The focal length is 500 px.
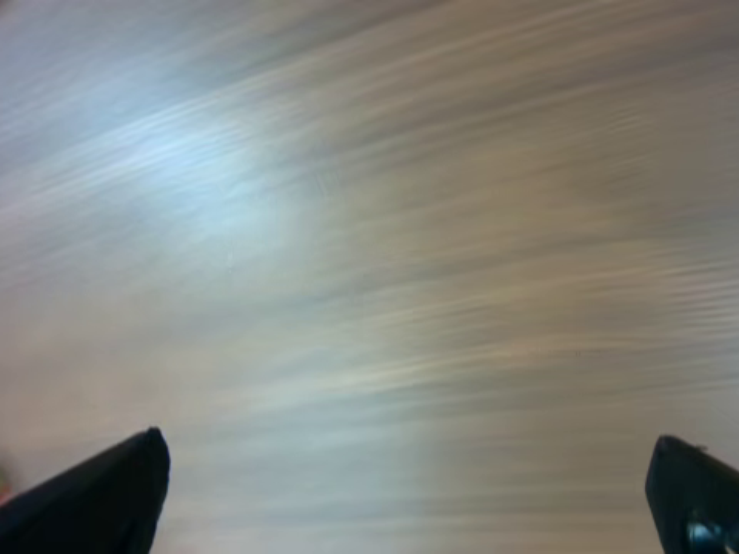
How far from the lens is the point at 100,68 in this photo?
0.22 metres

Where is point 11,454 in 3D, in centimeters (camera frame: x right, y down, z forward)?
(-23.3, 11.6, 34.3)

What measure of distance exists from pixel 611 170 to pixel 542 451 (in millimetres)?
137

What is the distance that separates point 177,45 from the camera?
210 mm

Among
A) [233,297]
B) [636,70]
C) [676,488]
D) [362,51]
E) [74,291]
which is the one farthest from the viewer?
[74,291]

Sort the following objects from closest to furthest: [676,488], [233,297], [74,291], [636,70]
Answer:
[676,488] < [636,70] < [233,297] < [74,291]

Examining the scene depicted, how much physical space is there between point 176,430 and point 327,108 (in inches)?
8.02

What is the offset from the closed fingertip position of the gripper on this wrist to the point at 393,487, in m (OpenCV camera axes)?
(0.006, 0.079, 0.174)

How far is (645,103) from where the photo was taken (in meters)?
0.17

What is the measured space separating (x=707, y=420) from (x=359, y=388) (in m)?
0.16

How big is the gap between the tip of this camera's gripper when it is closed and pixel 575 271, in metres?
0.14

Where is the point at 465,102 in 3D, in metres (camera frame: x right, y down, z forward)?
(0.037, -0.067, 0.188)

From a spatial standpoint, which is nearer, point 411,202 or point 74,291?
point 411,202

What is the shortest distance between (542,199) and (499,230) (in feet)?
0.07

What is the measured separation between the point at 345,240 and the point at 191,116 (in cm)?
8.5

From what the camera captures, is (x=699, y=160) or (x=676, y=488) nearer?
(x=676, y=488)

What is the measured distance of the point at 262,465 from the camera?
0.944 feet

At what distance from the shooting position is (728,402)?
20.2cm

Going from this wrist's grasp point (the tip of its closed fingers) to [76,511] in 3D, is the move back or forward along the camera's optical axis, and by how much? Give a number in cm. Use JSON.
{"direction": "back", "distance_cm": 2.2}

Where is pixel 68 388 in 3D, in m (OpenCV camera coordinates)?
(-0.175, 0.065, 0.305)

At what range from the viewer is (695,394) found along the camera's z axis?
0.20 metres

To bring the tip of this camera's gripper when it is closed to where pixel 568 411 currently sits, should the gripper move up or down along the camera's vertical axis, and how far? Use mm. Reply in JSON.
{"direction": "down", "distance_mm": 28}

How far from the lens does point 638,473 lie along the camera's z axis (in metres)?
0.23

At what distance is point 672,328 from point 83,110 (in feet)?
0.90

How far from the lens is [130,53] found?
21.6cm

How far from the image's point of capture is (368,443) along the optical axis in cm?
26.2

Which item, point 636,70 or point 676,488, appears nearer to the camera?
point 676,488
